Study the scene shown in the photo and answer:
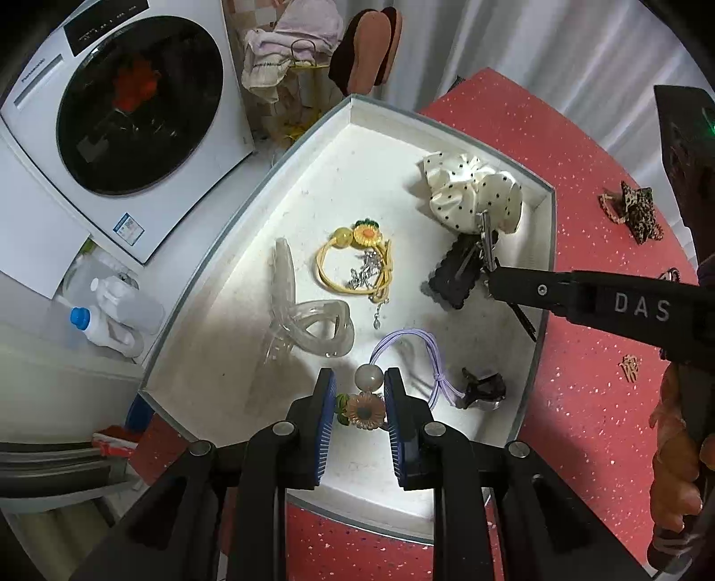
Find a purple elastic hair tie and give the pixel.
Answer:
[409, 347]

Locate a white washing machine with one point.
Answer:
[125, 112]

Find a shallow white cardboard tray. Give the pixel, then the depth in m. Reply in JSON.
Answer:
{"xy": [313, 148], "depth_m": 0.197}

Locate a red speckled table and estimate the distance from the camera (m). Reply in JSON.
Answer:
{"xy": [582, 372], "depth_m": 0.177}

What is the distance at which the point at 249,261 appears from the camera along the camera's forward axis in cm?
18.0

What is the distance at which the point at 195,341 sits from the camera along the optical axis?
16.1 centimetres

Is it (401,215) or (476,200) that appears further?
(401,215)

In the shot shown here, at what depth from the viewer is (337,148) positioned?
217 mm

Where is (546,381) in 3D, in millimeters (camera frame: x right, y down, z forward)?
(144, 59, 174)

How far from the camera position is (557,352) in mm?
181

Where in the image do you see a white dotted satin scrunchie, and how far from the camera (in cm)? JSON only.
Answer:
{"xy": [469, 192], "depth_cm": 16.9}

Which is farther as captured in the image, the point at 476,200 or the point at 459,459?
the point at 476,200

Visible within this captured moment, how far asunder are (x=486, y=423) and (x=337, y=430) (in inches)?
3.85

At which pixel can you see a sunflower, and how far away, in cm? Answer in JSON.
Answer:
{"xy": [367, 235], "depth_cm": 17.8}

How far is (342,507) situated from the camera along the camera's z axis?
12.4cm

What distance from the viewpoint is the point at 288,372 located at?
0.525 feet

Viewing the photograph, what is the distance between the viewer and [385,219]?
0.642ft

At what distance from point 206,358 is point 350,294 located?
0.345ft

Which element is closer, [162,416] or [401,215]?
[162,416]

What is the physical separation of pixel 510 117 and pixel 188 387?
471 millimetres

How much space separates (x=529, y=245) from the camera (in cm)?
20.3

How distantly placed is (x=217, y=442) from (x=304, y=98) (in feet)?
3.77

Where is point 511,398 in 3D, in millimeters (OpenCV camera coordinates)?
(95, 58, 148)
